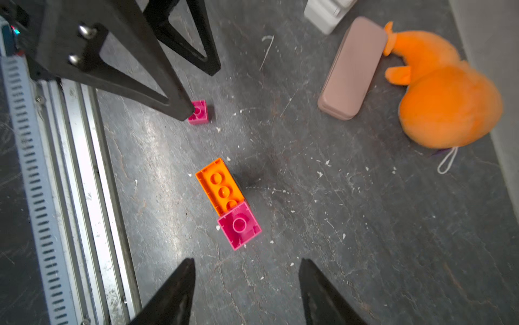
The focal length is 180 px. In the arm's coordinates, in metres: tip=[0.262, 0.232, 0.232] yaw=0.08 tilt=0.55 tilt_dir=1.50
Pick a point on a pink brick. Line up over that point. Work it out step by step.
Pink brick: pixel (238, 224)
Where the gripper would land: (243, 226)
Offset right in the image ≈ -0.005 m
Offset up in the image ≈ 0.002 m
Image right, in the arm's axes = (cos(yaw), sin(yaw)) = (cos(0.08), sin(0.08)) = (0.997, 0.080)
Image up, in the arm's axes = (-sin(yaw), cos(yaw)) = (-0.080, 0.997)
Move = offset right · image right + offset up · image up = -0.005 · (0.997, 0.080) + 0.002 · (-0.080, 0.997) = (-0.005, 0.002) m
New position = tip + move = (0.262, 0.232) + (-0.005, 0.002) = (0.257, 0.234) m
Distance to move = √((-0.005)² + 0.002²) = 0.005 m
Lined up before the move (within 0.02 m)? 0.005 < 0.02, so yes
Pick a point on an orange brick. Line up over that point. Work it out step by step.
Orange brick: pixel (215, 178)
Where the gripper would land: (243, 226)
Offset right in the image ≈ -0.031 m
Offset up in the image ≈ 0.042 m
Image right, in the arm's axes = (cos(yaw), sin(yaw)) = (cos(0.08), sin(0.08)) = (0.997, 0.080)
Image up, in the arm's axes = (-sin(yaw), cos(yaw)) = (-0.080, 0.997)
Move = offset right · image right + offset up · image up = -0.031 · (0.997, 0.080) + 0.042 · (-0.080, 0.997) = (-0.034, 0.039) m
New position = tip + move = (0.262, 0.232) + (-0.034, 0.039) = (0.228, 0.271) m
Distance to move = √((-0.034)² + 0.039²) = 0.052 m
Lined up before the move (within 0.02 m)? 0.052 ≥ 0.02, so no
